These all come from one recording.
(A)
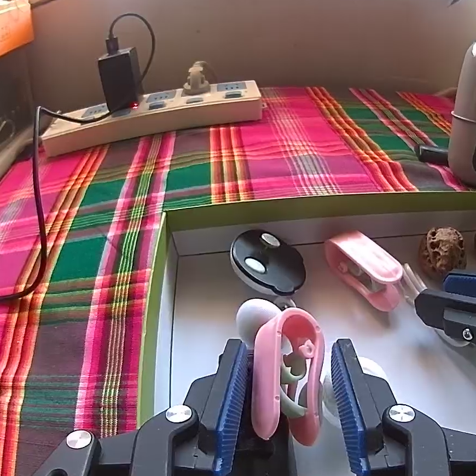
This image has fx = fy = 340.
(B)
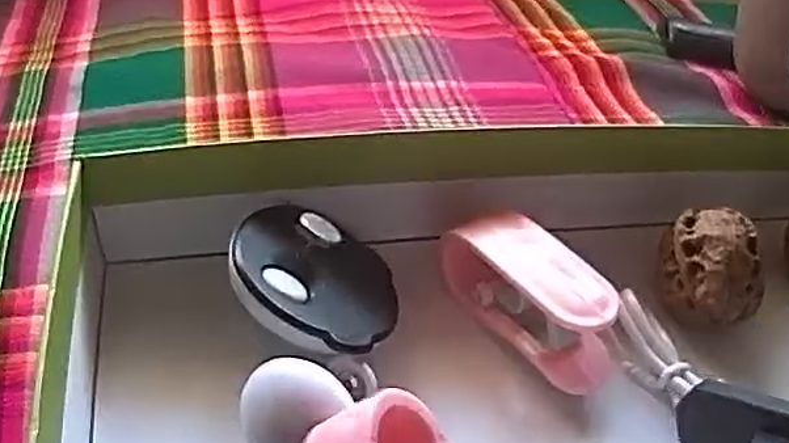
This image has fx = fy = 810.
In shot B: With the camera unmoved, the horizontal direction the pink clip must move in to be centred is left.
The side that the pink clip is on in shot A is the right.
